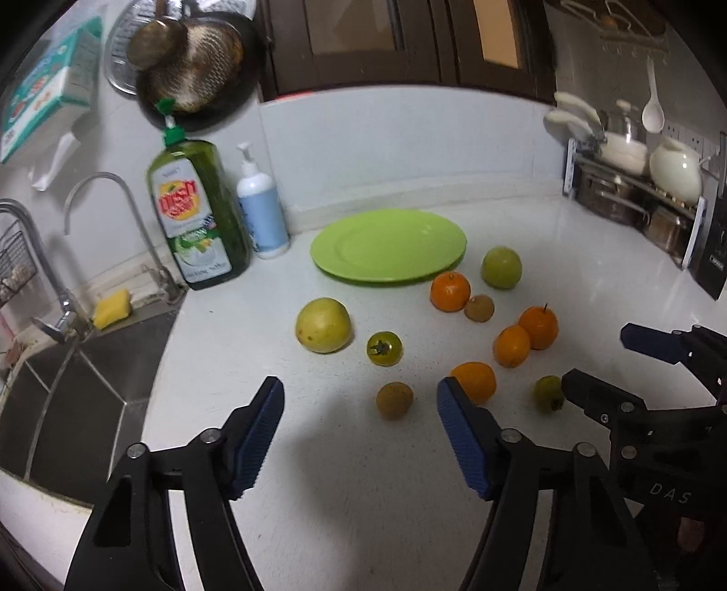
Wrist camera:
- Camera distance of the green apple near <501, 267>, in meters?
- Roughly 0.279 meters from the viewpoint.
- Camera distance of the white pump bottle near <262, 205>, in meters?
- Roughly 0.369 meters from the viewpoint.
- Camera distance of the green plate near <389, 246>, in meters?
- Roughly 0.397 meters from the viewpoint.
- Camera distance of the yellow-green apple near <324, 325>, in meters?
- Roughly 0.231 meters from the viewpoint.
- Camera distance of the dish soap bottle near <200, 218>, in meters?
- Roughly 0.320 meters from the viewpoint.
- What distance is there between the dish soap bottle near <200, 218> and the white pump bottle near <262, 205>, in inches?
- Looks like 3.7 inches.
